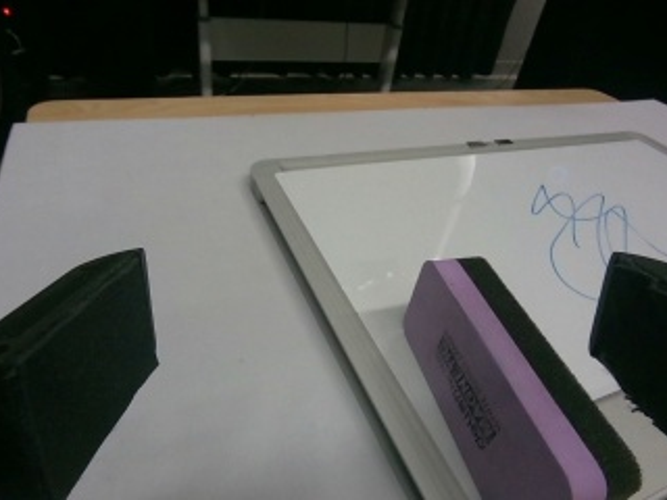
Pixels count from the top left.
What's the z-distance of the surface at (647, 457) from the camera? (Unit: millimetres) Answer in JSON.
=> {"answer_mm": 200}
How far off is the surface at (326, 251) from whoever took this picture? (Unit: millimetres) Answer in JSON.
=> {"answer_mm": 279}
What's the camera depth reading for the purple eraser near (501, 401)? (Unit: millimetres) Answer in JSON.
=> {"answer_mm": 162}
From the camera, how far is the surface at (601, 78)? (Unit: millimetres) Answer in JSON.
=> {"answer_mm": 1204}
